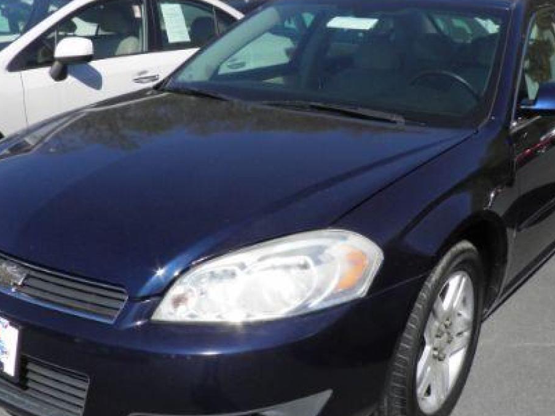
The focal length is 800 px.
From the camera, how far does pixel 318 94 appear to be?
3.49m

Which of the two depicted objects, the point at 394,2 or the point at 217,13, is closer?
the point at 394,2

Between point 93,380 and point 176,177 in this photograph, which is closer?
point 93,380

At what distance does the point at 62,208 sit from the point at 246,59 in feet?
5.31

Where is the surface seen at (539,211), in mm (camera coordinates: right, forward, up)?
(1158, 3537, -16)

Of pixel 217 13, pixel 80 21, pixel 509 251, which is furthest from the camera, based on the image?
pixel 217 13

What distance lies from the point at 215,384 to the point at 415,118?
150 centimetres

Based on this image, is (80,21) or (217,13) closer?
(80,21)

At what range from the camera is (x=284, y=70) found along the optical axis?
3.75 m

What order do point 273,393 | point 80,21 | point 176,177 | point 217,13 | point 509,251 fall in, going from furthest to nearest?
point 217,13
point 80,21
point 509,251
point 176,177
point 273,393

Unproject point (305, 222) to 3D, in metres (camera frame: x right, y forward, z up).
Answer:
(0.08, 2.39, -0.04)

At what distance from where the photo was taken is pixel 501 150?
3110 mm

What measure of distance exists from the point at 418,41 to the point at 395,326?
163 cm

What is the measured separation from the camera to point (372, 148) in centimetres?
289

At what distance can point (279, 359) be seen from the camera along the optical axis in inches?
86.9

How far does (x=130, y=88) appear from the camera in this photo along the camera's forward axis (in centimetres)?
570

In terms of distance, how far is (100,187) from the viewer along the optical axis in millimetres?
2659

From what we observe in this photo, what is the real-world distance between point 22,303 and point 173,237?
1.60 ft

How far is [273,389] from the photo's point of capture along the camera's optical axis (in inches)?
87.7

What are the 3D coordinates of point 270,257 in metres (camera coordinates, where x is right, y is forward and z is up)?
(-0.02, 2.32, -0.14)

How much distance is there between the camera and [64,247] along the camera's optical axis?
2.39 meters

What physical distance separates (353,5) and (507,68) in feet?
2.97

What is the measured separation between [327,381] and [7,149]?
5.59 ft
